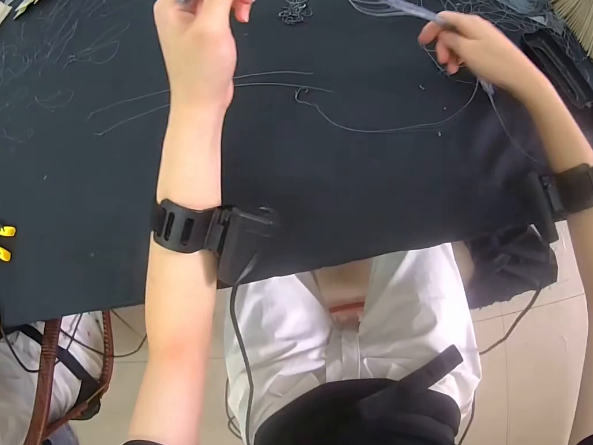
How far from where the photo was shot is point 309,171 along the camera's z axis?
344 mm

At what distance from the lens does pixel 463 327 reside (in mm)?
482

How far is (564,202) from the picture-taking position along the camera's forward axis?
0.814ft

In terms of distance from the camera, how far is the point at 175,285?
261mm

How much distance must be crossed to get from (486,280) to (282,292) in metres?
0.69

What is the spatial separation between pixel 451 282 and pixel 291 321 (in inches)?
9.72

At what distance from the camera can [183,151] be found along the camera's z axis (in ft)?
0.75

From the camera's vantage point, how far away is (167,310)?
0.859ft

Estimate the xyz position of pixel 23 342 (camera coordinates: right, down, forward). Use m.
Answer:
(-0.591, 0.243, 0.558)

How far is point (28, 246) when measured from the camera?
388 millimetres

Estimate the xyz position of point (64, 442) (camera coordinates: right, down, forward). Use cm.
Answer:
(-101.4, 93.3, 106.3)

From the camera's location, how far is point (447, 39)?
0.957 ft

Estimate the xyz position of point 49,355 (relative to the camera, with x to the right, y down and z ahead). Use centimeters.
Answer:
(-39.0, 19.9, 42.5)

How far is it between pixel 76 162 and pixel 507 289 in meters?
1.07

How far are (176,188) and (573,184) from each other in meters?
0.32

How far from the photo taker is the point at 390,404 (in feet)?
1.21

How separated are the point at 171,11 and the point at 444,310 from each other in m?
0.48

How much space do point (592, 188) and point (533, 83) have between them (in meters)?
0.10
